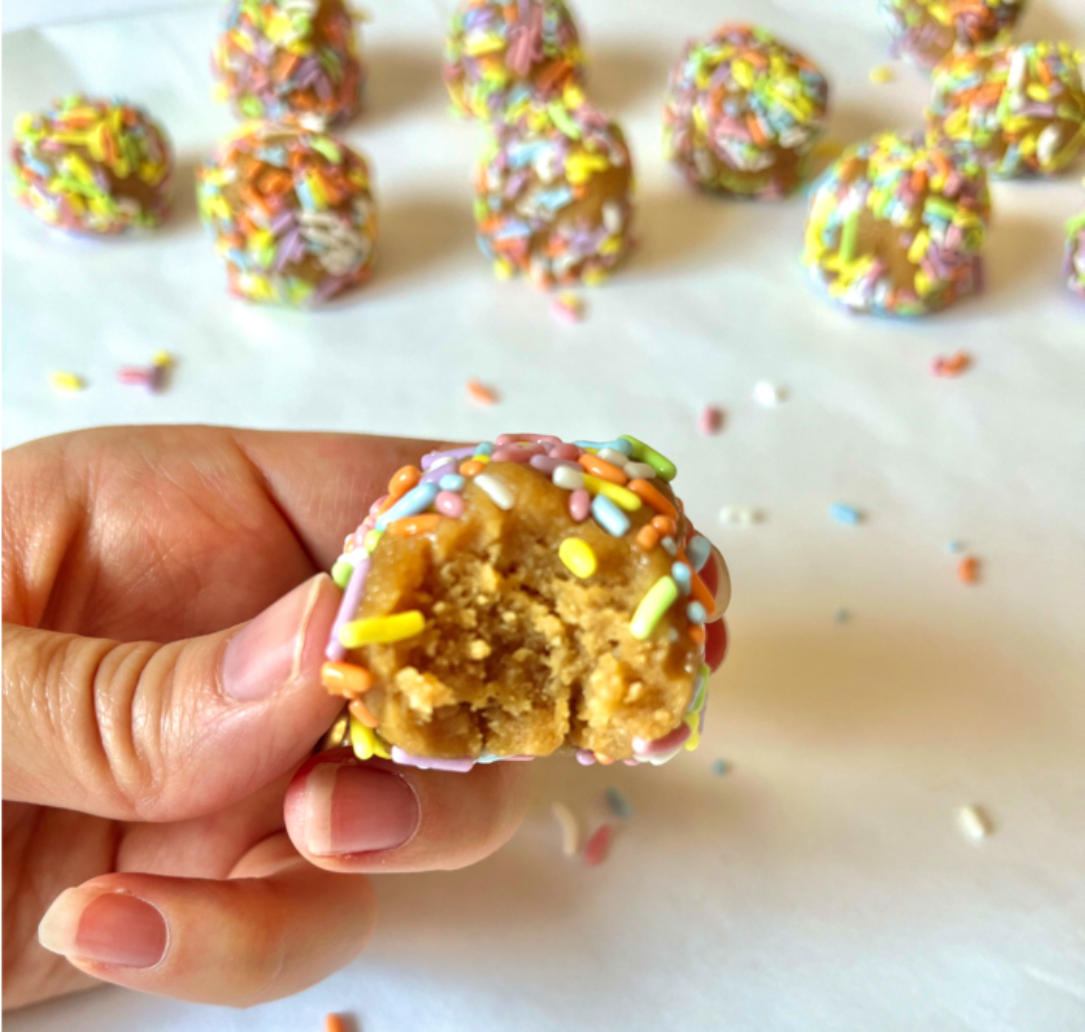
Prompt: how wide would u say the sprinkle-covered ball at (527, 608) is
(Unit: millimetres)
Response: 38 millimetres wide.

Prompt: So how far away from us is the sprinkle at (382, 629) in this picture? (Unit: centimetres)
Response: About 14.0 centimetres.

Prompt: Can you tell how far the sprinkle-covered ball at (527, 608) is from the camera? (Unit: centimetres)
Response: Maybe 14.8 centimetres.

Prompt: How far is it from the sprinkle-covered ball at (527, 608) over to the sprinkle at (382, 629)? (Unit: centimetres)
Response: Estimated: 1.5 centimetres.

